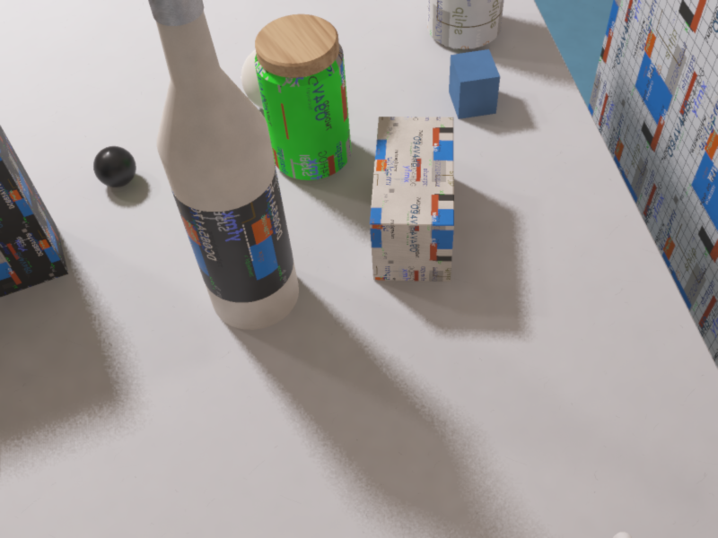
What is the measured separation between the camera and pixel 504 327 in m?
0.648

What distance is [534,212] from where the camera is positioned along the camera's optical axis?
28.40 inches

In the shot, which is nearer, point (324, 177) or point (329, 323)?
point (329, 323)

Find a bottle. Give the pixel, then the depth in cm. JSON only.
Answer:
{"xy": [223, 176], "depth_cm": 51.4}

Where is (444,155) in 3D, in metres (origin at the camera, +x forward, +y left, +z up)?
(0.665, -0.072, 0.096)

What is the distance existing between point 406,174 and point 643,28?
2.557 feet

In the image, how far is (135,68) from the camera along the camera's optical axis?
879 mm

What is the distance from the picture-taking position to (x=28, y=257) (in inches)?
26.47

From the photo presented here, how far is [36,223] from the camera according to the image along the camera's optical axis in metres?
0.649

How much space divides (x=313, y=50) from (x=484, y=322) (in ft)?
0.879

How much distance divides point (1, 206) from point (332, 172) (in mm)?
292

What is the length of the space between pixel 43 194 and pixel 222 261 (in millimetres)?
284

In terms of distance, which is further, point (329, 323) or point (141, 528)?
point (329, 323)

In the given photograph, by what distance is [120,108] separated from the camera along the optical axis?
839 mm

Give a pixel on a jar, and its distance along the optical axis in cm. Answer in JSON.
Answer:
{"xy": [304, 95], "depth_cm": 67.0}

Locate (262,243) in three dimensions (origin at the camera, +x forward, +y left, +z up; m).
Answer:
(0.581, 0.071, 0.019)

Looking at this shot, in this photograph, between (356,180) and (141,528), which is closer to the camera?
(141,528)

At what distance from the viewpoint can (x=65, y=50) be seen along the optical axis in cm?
90.5

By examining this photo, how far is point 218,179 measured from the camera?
516mm
